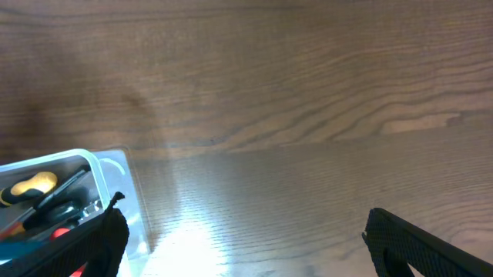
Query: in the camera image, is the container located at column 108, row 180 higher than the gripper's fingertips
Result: Yes.
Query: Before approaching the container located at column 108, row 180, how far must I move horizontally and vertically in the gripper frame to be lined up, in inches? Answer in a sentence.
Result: It's 7.6 inches left and 5.1 inches down in the gripper's frame.
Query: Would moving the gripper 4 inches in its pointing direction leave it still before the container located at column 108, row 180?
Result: yes
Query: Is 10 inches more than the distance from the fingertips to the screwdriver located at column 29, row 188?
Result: no
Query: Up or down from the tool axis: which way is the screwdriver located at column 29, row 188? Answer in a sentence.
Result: Move the gripper down.
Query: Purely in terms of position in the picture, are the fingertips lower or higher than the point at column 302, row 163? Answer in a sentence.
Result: In the picture, the fingertips appear lower than the point at column 302, row 163.
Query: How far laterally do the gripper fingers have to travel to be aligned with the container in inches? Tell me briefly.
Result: Just about 7.6 inches left.
